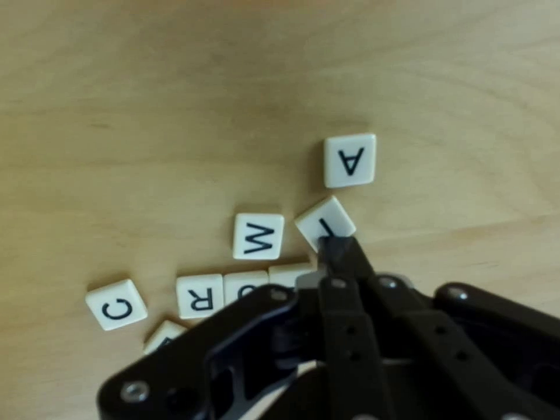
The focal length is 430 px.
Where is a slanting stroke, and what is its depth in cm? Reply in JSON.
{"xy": [322, 221], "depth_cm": 16.6}
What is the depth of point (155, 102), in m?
0.139
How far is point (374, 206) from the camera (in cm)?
17.1
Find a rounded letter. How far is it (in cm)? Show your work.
Position in the image: (241, 282)
Endpoints: (224, 291), (264, 270)
Apparent size = √((264 − 224)² + (291 − 270)²) = 45 px
Actual size ≈ 1.8 cm
Distance = focal length × actual size ÷ apparent size = 430 × 1.8 ÷ 45 = 17.2 cm
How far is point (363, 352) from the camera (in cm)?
9.0
